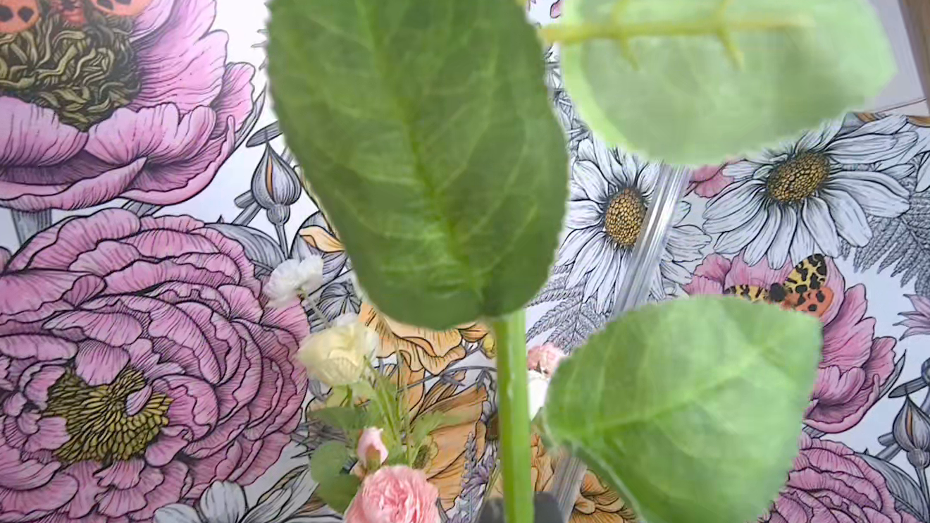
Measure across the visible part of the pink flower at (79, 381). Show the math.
Physical size: about 27.8 cm
Edges: (5, 251), (154, 512)
Size in pixels = sqrt((154 - 5)^2 + (512 - 251)^2) = 301 px
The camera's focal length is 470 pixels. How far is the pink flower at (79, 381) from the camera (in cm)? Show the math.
Depth = focal length * physical size / size in pixels = 470 * 27.8 / 301 = 43.4 cm
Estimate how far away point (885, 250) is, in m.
0.665
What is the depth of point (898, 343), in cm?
63.3
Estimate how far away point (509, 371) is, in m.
0.075
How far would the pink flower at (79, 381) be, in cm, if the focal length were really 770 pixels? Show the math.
Depth = focal length * physical size / size in pixels = 770 * 27.8 / 301 = 71.1 cm
